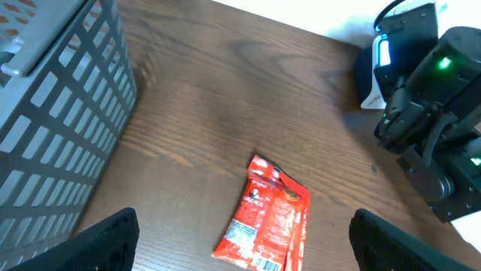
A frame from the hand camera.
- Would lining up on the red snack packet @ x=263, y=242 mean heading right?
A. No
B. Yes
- B.
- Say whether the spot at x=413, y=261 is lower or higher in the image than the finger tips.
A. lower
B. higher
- A.
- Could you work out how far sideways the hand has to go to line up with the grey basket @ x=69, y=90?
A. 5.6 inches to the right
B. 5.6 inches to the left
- B.
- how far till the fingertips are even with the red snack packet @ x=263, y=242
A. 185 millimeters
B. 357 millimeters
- A.
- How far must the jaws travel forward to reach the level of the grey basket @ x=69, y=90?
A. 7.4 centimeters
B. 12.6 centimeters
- B.
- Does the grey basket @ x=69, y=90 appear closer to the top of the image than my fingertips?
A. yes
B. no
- A.
